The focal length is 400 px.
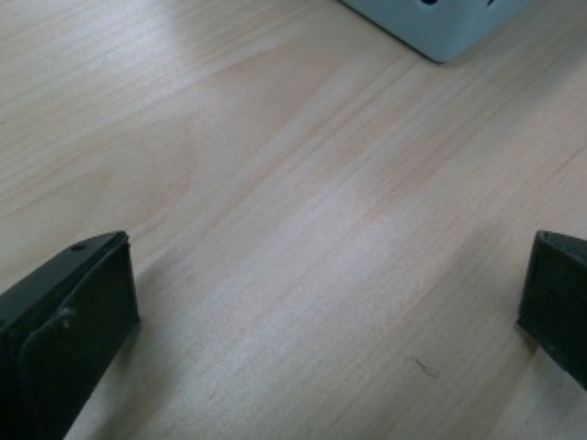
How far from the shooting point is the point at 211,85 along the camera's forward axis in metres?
0.14

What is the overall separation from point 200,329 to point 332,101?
0.09m

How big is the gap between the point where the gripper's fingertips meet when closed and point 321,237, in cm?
0.4

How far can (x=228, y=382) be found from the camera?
9.9 centimetres

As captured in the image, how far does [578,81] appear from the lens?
5.70 inches

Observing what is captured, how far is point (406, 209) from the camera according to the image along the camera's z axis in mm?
121

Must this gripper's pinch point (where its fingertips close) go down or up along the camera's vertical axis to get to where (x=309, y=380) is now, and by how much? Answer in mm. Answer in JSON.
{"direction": "down", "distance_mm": 33}

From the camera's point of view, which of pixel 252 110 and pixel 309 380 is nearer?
pixel 309 380

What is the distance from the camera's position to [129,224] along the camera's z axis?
0.12 metres

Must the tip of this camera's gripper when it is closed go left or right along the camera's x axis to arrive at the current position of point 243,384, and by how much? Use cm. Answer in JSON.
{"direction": "left", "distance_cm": 2.1}

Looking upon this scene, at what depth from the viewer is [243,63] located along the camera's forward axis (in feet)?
0.48

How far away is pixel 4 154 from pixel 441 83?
150 mm

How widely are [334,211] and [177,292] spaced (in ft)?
0.17

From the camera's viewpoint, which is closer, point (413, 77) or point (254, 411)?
point (254, 411)

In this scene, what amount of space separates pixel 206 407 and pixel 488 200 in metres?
0.10

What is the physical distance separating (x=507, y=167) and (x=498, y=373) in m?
0.06

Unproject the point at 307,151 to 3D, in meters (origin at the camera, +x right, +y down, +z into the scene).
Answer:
(0.004, -0.022, 0.130)

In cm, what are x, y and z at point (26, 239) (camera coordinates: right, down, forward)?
(-7.8, 0.6, 11.4)

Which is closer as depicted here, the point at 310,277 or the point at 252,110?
the point at 310,277

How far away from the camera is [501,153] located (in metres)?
0.13

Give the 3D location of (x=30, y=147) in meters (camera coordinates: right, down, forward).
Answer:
(-0.086, -0.024, 0.128)

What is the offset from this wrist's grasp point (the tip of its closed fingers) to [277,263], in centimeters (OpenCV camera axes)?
(-1.3, 0.5, 0.0)

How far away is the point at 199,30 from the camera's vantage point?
0.499 feet

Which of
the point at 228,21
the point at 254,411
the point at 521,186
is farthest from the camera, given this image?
the point at 228,21

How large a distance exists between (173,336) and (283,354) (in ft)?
0.10

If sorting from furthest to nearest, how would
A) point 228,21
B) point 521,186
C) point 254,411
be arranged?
point 228,21 → point 521,186 → point 254,411

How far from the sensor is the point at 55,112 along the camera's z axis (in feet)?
0.44
